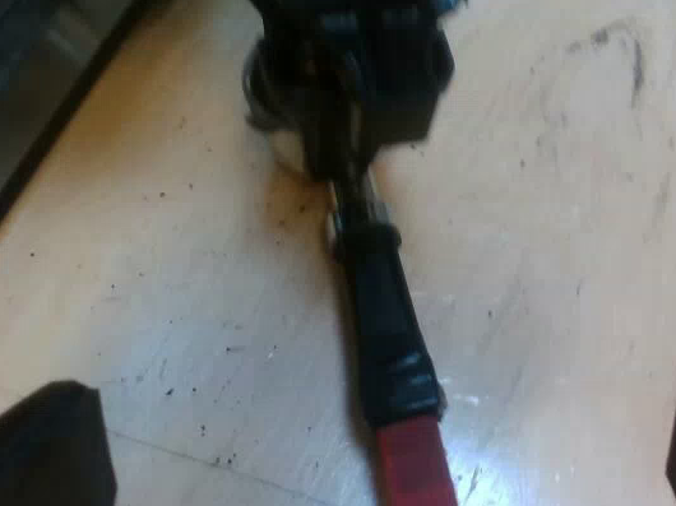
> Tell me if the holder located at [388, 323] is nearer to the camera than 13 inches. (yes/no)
Yes.
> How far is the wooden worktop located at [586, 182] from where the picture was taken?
Approx. 12.3 inches.
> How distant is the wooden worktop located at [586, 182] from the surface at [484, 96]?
Approx. 2.3 inches.
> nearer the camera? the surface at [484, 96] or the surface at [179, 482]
The surface at [179, 482].
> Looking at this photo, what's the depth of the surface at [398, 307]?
Approx. 10.7 inches.
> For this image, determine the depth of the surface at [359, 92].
Approx. 7.5 inches.
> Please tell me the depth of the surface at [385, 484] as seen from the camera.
Approx. 10.4 inches.
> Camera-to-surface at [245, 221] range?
Approx. 12.1 inches.
